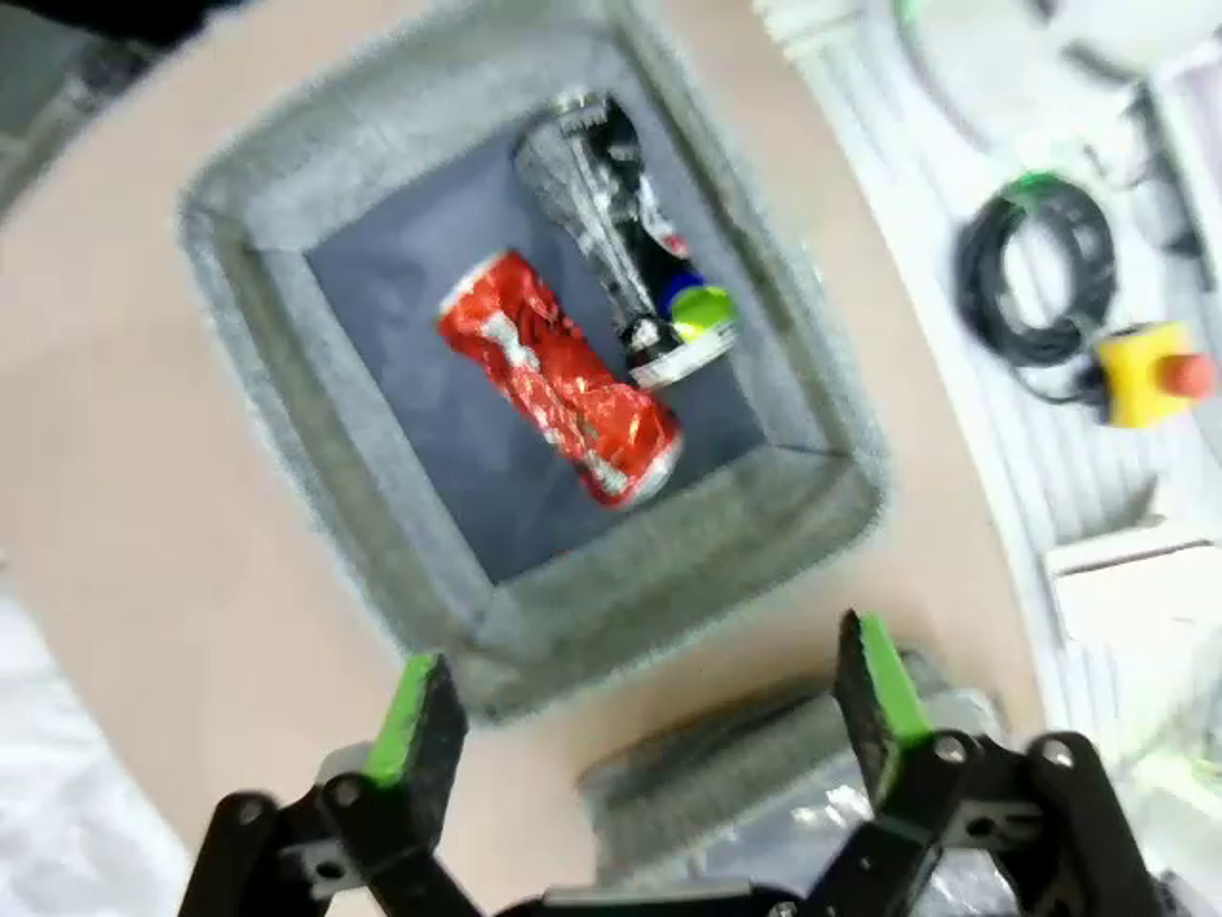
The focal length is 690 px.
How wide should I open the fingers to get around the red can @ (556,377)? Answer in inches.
That'd be about 1.6in.
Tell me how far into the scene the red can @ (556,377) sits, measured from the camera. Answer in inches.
The camera is 11.8in from the red can @ (556,377).
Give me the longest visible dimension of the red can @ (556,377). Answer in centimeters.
Approximately 12.4cm.
